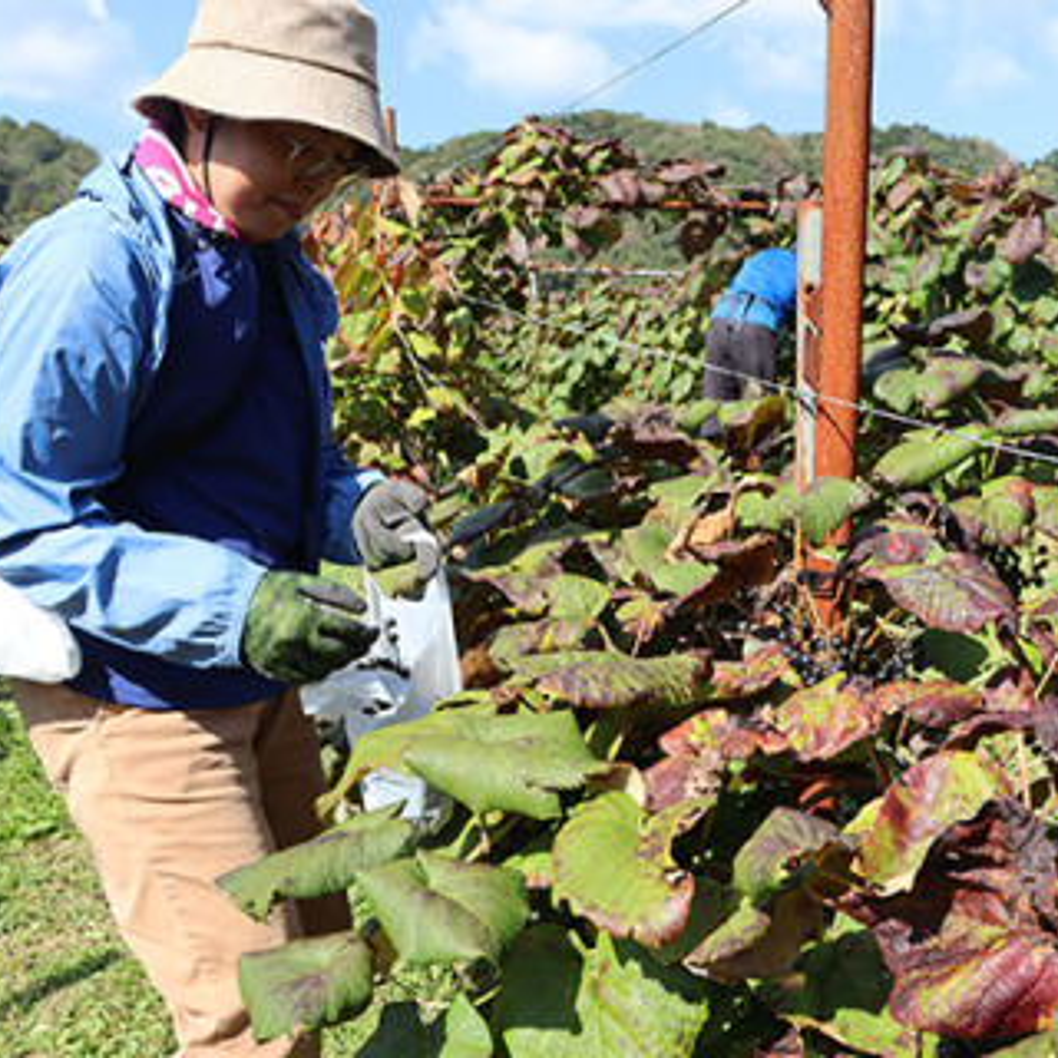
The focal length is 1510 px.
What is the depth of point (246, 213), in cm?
171.9
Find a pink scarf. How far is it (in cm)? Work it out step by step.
Location: (176, 180)
Opposite edges: (140, 137), (233, 236)
Size in the image = sqrt((233 - 140)^2 + (236 - 137)^2) = 136 px
Physical size: about 15.2 cm
Distance = focal length * physical size / size in the image = 1510 * 15.2 / 136 = 168.8 cm
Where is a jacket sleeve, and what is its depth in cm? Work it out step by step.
Location: (77, 451)
Opposite edges: (31, 229), (147, 652)
Size in the image = sqrt((147 - 31)^2 + (652 - 229)^2) = 439 px
Physical size: about 45.8 cm
Distance = focal length * physical size / size in the image = 1510 * 45.8 / 439 = 157.5 cm
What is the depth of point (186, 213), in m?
1.682
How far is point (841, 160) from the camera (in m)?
1.955
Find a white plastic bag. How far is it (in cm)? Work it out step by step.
Location: (395, 686)
Opposite edges: (375, 808), (438, 573)
Size in the image = sqrt((438 - 375)^2 + (808 - 573)^2) = 243 px
Physical size: about 29.8 cm
Distance = focal length * physical size / size in the image = 1510 * 29.8 / 243 = 185.2 cm
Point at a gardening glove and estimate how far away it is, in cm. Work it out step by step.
Location: (305, 626)
Opposite edges: (246, 629), (371, 626)
Size in the image = sqrt((371 - 246)^2 + (629 - 626)^2) = 125 px
Physical size: about 13.5 cm
Distance = focal length * physical size / size in the image = 1510 * 13.5 / 125 = 163.1 cm
